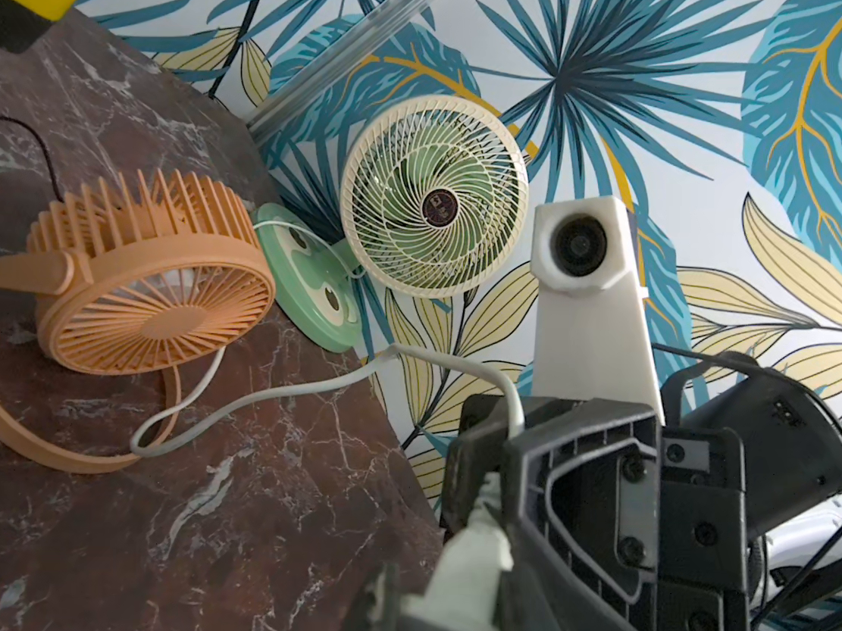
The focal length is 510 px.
Q1. What planar move lines the claw up with the white plug at x=468, y=575, no forward motion in centimeters?
A1. 0.4 right, 0.7 up

Q2. Checking: how far is the white plug at x=468, y=575 from my camera right now in centimeters?
A2. 8.9

